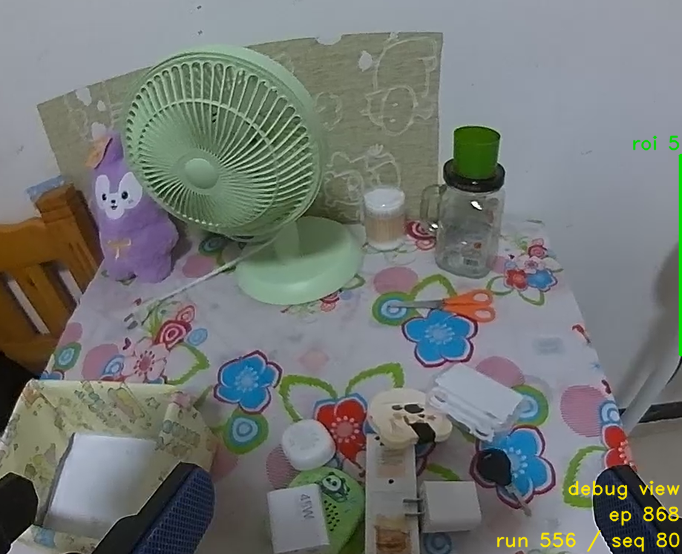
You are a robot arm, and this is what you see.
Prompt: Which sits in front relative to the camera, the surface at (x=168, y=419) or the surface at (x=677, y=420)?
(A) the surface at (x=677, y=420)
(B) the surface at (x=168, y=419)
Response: (B)

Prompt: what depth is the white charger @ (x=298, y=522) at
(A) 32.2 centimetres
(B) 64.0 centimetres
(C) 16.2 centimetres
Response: (A)

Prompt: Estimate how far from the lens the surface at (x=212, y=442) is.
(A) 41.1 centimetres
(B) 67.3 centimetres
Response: (A)

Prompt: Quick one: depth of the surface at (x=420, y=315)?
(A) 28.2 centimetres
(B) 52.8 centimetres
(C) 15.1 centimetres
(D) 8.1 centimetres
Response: (B)

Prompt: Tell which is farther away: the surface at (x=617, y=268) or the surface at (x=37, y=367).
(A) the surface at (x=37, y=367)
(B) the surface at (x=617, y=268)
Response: (A)

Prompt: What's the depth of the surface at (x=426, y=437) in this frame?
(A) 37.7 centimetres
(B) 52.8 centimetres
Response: (A)

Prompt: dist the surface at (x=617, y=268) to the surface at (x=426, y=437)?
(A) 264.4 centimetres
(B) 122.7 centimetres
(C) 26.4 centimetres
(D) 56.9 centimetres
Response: (D)

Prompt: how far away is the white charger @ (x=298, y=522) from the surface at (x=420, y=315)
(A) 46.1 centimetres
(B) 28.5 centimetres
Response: (B)

